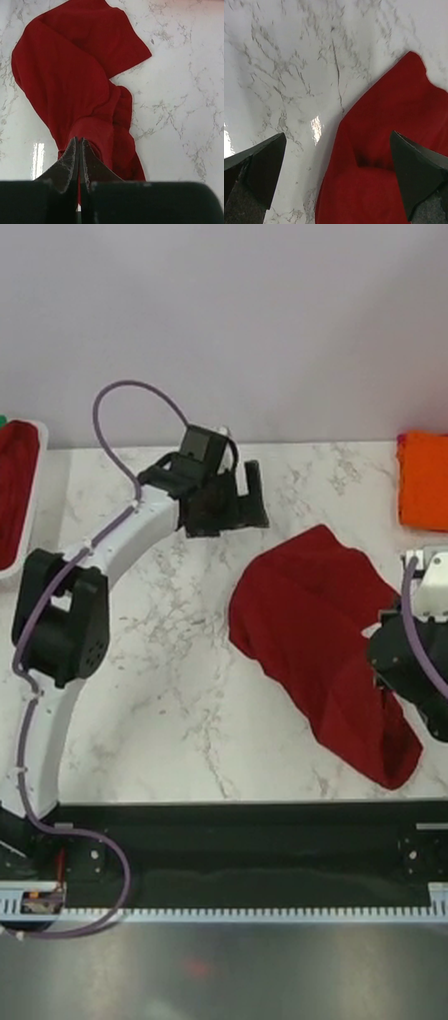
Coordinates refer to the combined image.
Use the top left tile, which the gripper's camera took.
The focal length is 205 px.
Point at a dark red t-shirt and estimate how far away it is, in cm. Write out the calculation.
Pixel: (72, 67)
Opposite edges: (51, 10), (144, 176)
Size in pixels = sqrt((144 - 51)**2 + (176 - 10)**2) = 190 px
Actual size ~ 39.6 cm
Distance = focal length * actual size / size in pixels = 205 * 39.6 / 190 = 42.7 cm
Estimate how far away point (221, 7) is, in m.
0.441
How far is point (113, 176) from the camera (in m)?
0.083
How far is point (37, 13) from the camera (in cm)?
48.4
